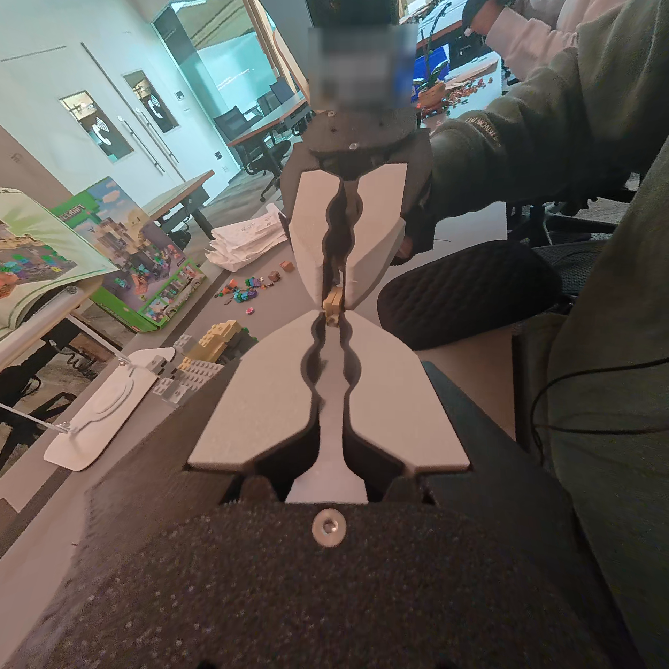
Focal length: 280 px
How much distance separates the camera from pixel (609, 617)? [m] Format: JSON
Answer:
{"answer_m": 0.124}
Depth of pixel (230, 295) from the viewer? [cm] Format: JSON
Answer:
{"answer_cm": 59.5}
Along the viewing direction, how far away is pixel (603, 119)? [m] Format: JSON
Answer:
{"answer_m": 0.243}
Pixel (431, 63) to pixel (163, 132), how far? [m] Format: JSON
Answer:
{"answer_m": 5.419}
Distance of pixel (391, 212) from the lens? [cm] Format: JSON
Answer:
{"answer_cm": 14.9}
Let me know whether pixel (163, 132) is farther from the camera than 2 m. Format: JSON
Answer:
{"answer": true}
